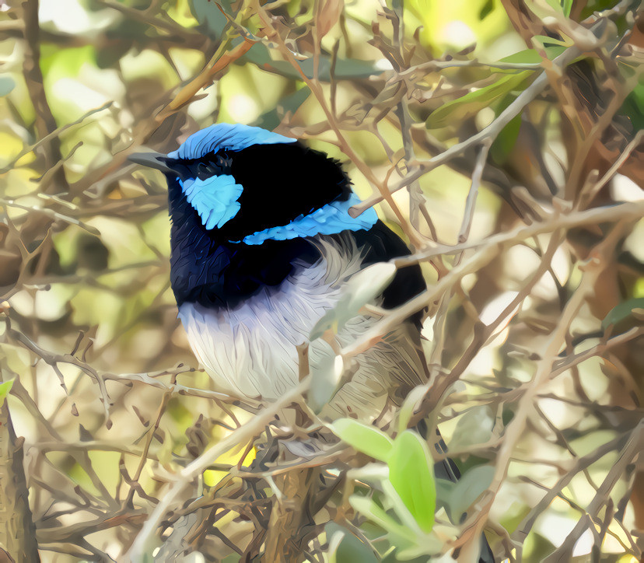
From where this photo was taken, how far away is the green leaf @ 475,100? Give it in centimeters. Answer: I'd estimate 18.8 cm.
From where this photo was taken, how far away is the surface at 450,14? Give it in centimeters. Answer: I'd estimate 23.6 cm.
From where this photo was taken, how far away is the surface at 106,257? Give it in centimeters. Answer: I'd estimate 27.3 cm.
